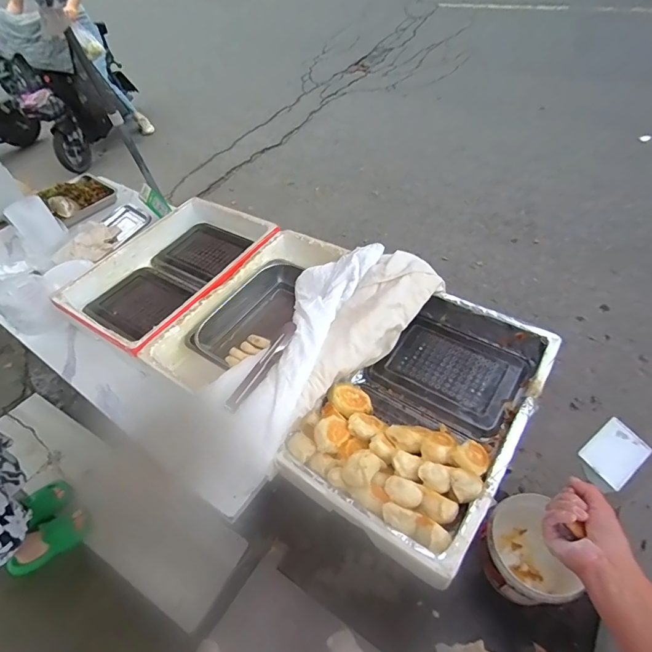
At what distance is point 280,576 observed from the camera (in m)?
1.34

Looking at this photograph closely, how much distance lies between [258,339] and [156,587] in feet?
3.33

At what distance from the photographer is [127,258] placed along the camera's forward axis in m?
1.33

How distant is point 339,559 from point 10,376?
5.973 ft

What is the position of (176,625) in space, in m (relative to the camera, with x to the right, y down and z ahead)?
(-0.476, 0.952, 1.306)

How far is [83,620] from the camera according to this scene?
131.8 centimetres

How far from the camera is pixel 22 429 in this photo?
71.87 inches

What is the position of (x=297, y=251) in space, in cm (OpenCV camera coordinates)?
(-9.0, -23.4, 128.8)

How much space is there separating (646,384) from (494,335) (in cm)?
111.4

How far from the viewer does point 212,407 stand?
833 millimetres

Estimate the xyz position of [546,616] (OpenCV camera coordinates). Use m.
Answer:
(0.597, 0.786, 1.112)

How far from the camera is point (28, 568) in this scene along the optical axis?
55.21 inches

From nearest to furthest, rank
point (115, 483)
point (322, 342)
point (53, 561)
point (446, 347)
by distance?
1. point (322, 342)
2. point (446, 347)
3. point (53, 561)
4. point (115, 483)

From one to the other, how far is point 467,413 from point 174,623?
1.16 metres

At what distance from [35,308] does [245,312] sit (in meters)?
0.60

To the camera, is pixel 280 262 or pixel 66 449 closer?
pixel 280 262

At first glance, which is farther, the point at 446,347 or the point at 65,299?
the point at 65,299

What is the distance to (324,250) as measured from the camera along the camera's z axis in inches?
48.45

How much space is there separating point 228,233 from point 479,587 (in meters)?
1.37

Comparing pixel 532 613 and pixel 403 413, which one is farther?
pixel 532 613

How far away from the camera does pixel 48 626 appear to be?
128.8cm

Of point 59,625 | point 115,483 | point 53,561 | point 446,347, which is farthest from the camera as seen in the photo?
point 115,483

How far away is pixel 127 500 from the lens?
167.8 centimetres
